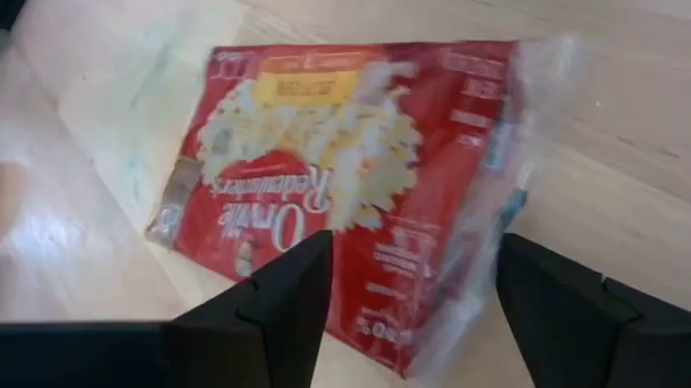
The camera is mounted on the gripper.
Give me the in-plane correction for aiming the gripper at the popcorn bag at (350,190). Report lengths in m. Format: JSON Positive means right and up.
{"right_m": -0.019, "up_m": 0.009}
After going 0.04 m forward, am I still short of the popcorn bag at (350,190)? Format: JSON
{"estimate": false}
